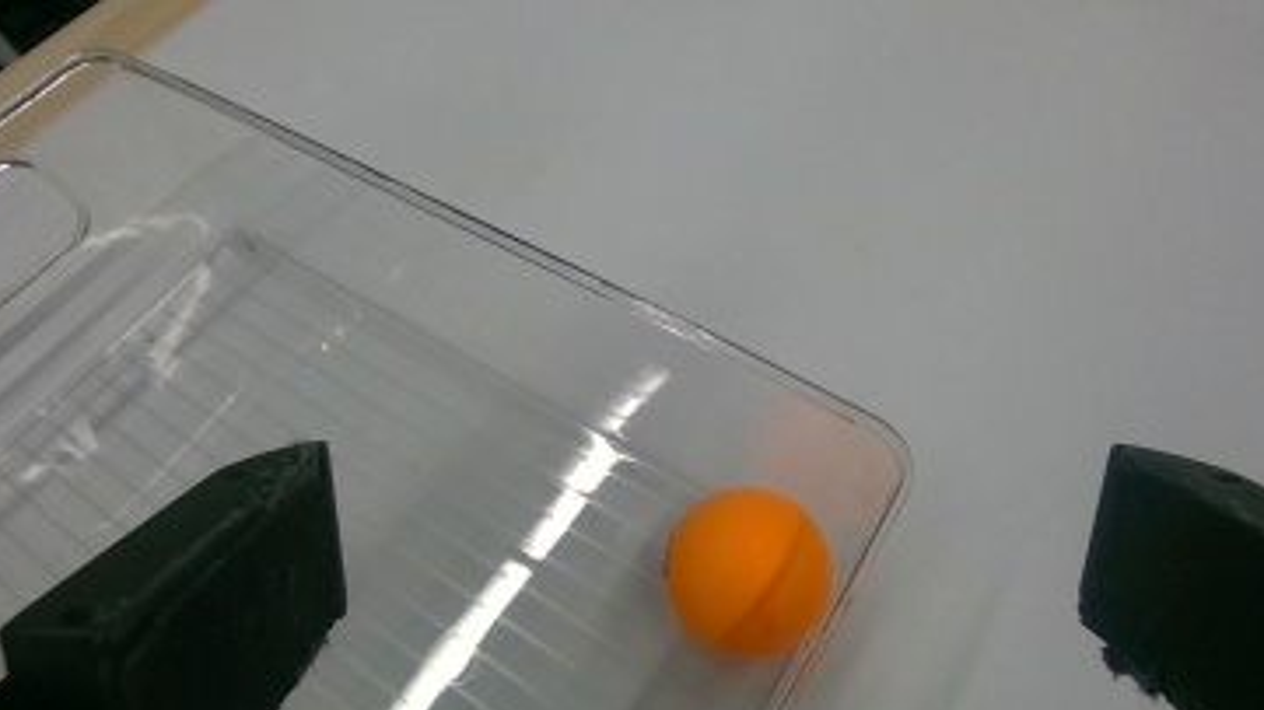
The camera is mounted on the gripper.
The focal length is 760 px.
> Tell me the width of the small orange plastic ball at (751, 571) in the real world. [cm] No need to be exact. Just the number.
4
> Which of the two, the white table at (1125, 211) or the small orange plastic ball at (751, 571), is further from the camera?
white table
